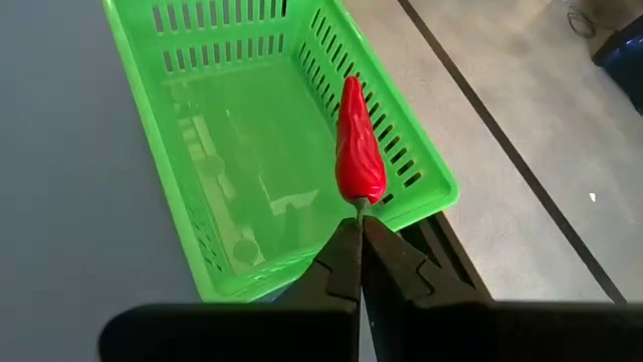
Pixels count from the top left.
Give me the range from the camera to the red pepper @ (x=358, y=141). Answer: 11.6 cm
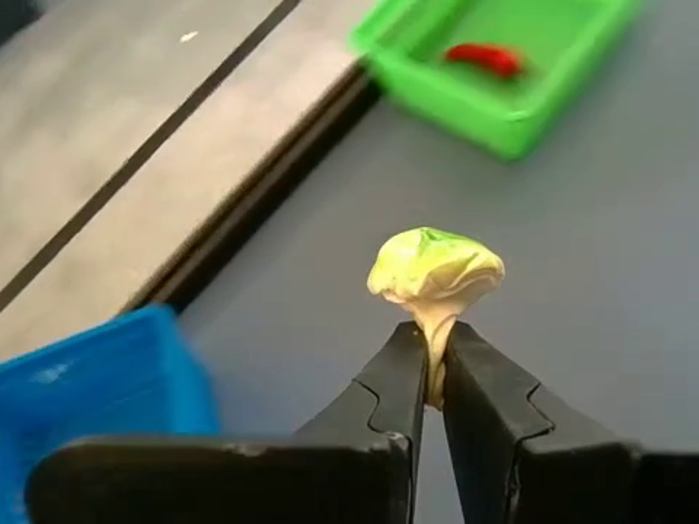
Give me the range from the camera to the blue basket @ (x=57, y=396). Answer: 24.6 cm
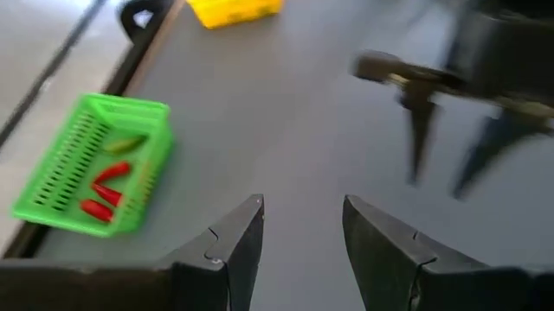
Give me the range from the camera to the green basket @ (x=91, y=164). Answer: 35.3 cm
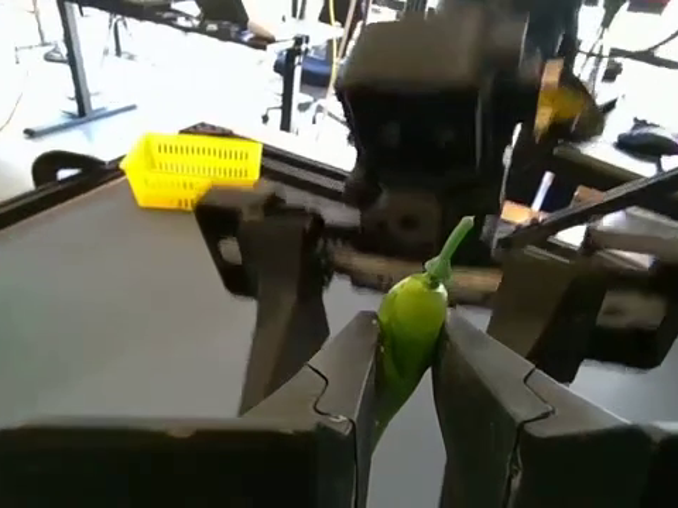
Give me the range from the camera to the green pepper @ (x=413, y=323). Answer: 9.2 cm
